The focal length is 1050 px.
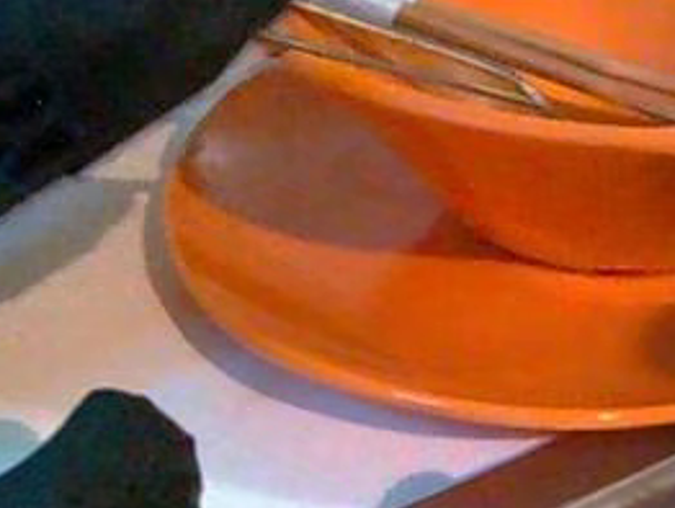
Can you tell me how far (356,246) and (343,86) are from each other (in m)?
0.069

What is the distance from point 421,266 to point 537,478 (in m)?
0.080

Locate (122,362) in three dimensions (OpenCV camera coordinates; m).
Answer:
(-0.050, 0.026, 0.248)

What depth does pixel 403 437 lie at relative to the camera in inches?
8.34

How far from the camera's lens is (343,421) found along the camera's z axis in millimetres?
218

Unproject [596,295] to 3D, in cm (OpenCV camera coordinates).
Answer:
(6.3, 1.0, 24.7)

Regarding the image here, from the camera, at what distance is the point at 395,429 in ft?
0.703

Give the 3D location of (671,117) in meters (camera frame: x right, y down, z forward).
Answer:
(0.094, -0.039, 0.290)

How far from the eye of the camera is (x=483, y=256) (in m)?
0.265

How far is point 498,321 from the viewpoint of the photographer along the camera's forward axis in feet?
0.787

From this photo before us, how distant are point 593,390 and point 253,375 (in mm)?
77

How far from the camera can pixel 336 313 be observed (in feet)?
0.791

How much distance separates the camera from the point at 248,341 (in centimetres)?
22.3

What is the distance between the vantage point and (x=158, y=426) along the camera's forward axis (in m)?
0.094

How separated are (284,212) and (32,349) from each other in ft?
0.243

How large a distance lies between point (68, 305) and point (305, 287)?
0.209ft

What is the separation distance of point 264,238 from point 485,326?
0.218 feet

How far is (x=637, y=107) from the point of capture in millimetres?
291
